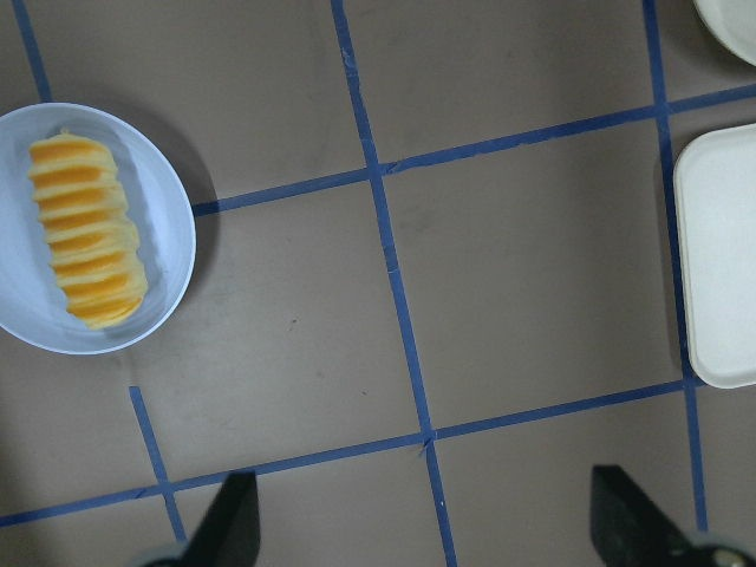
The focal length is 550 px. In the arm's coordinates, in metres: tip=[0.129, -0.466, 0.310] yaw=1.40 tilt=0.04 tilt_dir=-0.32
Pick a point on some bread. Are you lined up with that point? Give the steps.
Bread: pixel (90, 235)
Spot straight below the gripper: (397, 301)
Error right in the image ≈ -0.234 m
Error up in the image ≈ 0.064 m
Image right, in the arm's axes = (cos(yaw), sin(yaw)) = (cos(1.40), sin(1.40)) = (0.170, 0.985)
Image up, in the arm's axes = (-sin(yaw), cos(yaw)) = (-0.985, 0.170)
Move = error right * image right + error up * image up = -0.234 * (0.170, 0.985) + 0.064 * (-0.985, 0.170) = (-0.103, -0.220) m
New position = tip + move = (0.129, -0.466) + (-0.103, -0.220) = (0.026, -0.686) m
Distance to move = sqrt((-0.103)^2 + (-0.220)^2) = 0.243 m
Lined up (within 0.02 m)? 0.243 >= 0.02, so no
